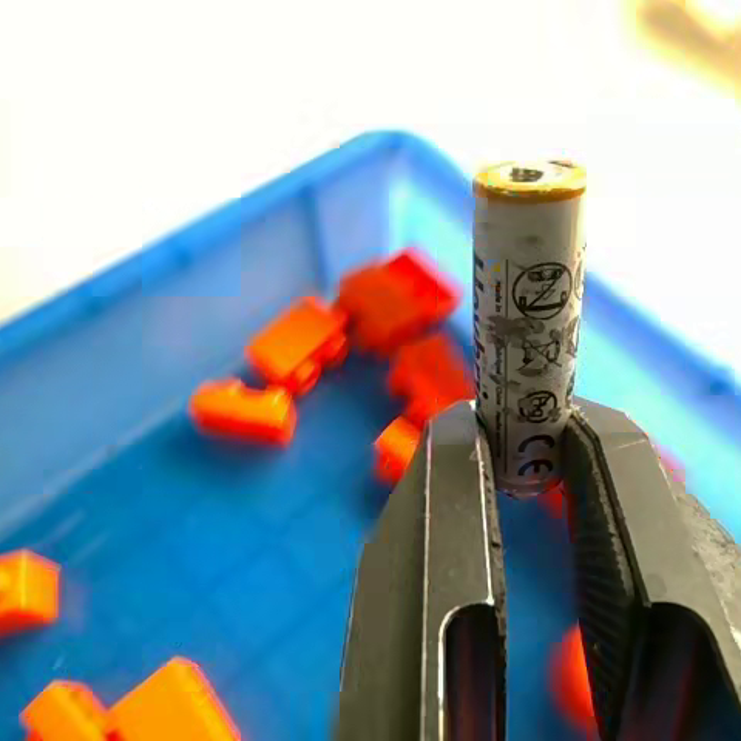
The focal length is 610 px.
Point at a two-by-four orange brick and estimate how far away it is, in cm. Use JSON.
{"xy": [3, 595], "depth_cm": 16.3}
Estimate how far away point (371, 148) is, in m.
0.217
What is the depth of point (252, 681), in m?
0.163
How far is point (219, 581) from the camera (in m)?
0.177
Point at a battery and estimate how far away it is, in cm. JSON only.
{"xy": [528, 238], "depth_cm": 7.3}
